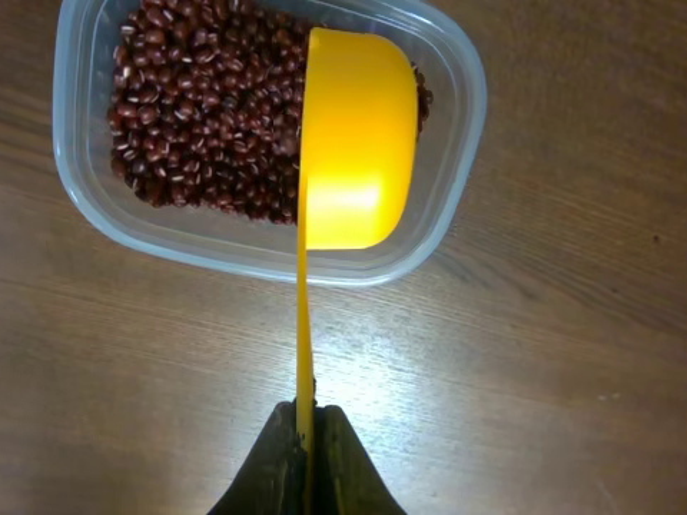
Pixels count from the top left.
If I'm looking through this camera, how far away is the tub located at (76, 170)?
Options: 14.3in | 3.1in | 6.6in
6.6in
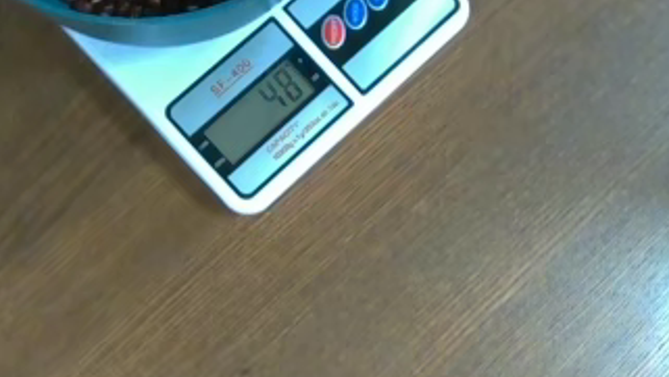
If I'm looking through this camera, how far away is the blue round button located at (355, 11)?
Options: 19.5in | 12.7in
12.7in
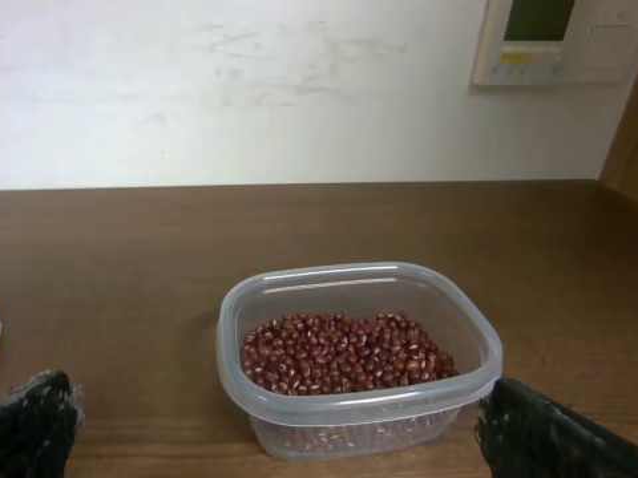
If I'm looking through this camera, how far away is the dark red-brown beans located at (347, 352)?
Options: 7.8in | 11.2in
11.2in
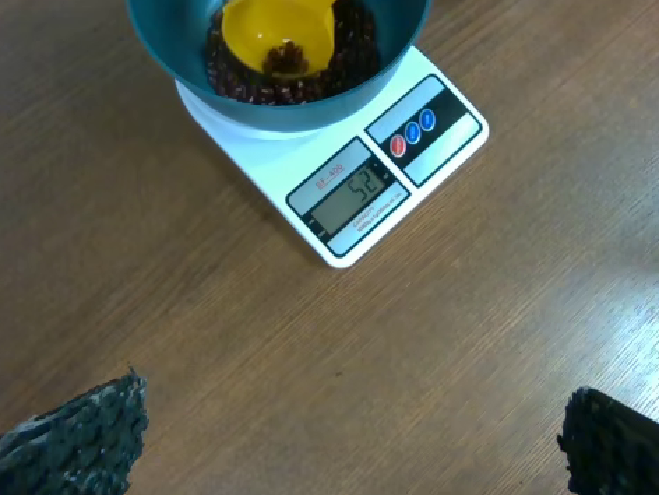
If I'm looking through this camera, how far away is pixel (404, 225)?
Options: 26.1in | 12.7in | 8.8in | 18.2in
12.7in
